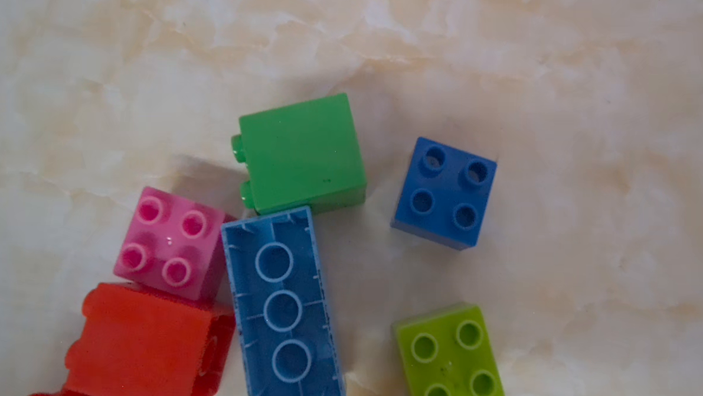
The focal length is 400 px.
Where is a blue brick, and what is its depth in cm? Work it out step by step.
Pixel: (296, 381)
Endpoints: (238, 323), (327, 306)
Apparent span = √((327 − 238)² + (323 − 306)²) = 91 px
Physical span ≈ 3.1 cm
Distance = focal length × physical span / apparent span = 400 × 3.1 / 91 = 13.6 cm
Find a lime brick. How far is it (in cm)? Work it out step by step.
Pixel: (445, 341)
Endpoints: (405, 374), (492, 349)
Apparent span = √((492 − 405)² + (374 − 349)²) = 91 px
Physical span ≈ 3.2 cm
Distance = focal length × physical span / apparent span = 400 × 3.2 / 91 = 14.1 cm
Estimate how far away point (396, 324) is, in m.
0.155
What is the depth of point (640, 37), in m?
0.182
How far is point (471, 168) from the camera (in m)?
0.150
